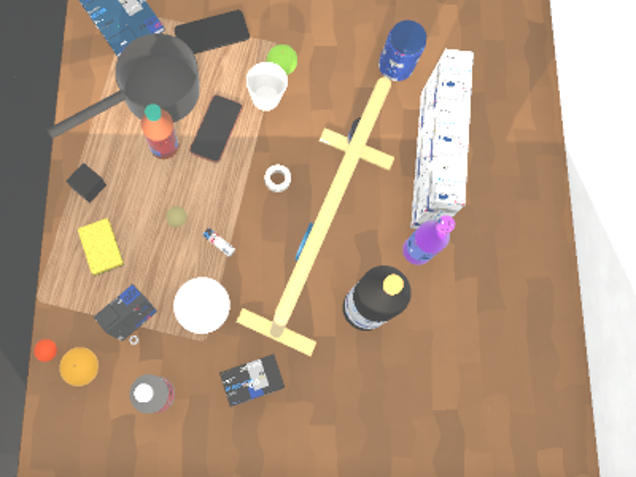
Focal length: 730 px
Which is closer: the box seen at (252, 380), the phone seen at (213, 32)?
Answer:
the box
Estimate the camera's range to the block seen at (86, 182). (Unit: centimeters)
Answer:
about 144cm
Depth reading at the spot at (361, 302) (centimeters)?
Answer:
about 126cm
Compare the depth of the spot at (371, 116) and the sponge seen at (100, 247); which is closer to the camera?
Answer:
the spot at (371, 116)
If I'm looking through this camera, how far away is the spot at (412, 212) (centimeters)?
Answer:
about 154cm
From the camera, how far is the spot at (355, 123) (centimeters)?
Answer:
about 122cm
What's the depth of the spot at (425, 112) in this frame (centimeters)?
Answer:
about 153cm
